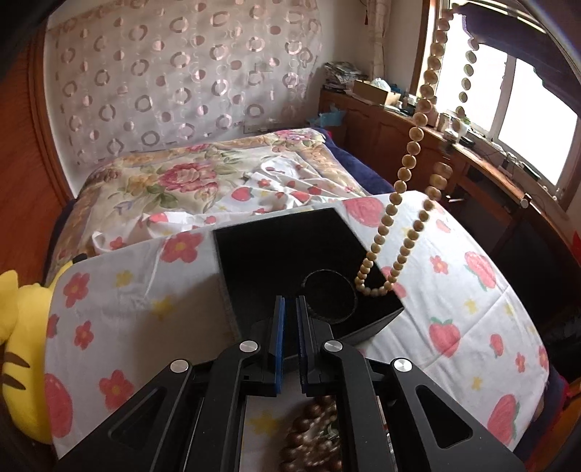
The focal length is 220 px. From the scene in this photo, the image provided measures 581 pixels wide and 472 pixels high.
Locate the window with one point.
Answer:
[527,109]

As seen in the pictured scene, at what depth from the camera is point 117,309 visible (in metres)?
0.18

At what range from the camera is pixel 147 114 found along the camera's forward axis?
1.28 meters

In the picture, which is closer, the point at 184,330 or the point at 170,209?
the point at 184,330

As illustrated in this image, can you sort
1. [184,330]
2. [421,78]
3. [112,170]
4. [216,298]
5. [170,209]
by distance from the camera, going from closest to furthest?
[184,330] < [216,298] < [170,209] < [112,170] < [421,78]

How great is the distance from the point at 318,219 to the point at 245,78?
1.88m

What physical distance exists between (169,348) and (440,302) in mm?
302

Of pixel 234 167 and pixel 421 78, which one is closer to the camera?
pixel 234 167

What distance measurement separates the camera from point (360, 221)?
311 millimetres

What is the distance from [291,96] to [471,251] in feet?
6.49

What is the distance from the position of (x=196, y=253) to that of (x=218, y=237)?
7.0 centimetres

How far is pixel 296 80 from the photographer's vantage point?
5.220ft

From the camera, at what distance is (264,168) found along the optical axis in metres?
0.93

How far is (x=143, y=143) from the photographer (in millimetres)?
1434

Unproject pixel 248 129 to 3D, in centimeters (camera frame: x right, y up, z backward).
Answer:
(-37.9, 108.2, -182.1)

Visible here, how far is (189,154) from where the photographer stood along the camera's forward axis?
3.330 ft

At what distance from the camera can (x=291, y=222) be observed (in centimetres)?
22.1

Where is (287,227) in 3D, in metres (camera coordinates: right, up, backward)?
(-0.003, 0.020, -0.223)
